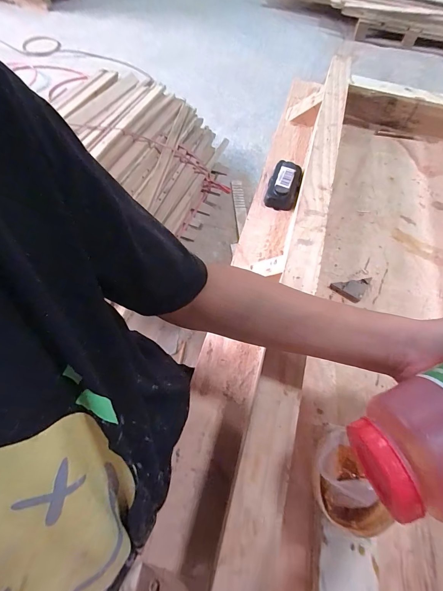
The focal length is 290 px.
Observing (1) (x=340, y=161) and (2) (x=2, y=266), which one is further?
(1) (x=340, y=161)

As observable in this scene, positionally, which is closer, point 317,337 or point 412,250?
point 317,337

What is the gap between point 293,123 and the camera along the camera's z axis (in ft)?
1.979

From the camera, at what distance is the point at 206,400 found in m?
0.360

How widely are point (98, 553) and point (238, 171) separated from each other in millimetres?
1643

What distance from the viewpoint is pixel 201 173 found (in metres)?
1.357

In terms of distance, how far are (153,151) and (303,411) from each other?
4.144 feet

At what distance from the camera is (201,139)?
1.440m

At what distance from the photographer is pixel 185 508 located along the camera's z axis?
315 millimetres

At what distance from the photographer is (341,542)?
0.927 ft

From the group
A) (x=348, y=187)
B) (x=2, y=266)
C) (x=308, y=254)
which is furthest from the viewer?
(x=348, y=187)

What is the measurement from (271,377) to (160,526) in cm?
18.5

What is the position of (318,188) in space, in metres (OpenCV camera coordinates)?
(0.149, -0.163, 0.426)

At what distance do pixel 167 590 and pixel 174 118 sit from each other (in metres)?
1.534

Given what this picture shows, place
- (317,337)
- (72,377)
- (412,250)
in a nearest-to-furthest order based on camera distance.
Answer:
1. (72,377)
2. (317,337)
3. (412,250)

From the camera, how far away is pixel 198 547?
29.7 cm

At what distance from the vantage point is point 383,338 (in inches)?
9.32

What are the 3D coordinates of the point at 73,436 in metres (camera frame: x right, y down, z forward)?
(-0.086, 0.083, 0.186)

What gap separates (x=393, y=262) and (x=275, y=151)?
329mm

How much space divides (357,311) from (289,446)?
0.139m

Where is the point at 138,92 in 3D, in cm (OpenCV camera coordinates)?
(-38.8, -98.0, 139.7)

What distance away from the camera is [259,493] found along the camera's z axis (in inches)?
10.09
